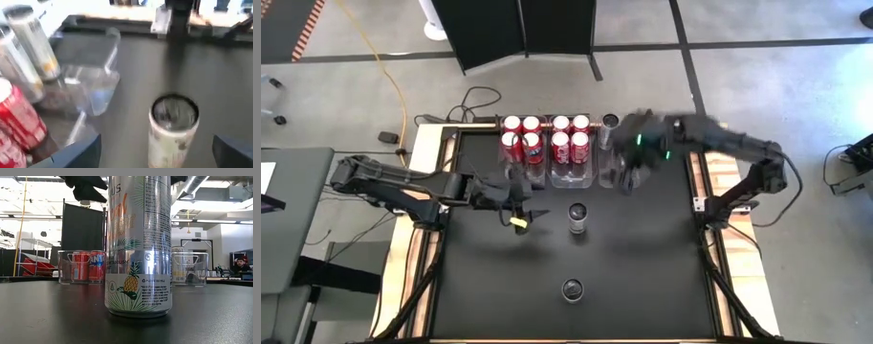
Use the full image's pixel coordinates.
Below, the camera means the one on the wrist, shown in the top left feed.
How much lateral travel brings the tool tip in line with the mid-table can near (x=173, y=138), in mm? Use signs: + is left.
-26
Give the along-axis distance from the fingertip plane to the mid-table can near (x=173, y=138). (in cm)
9.1
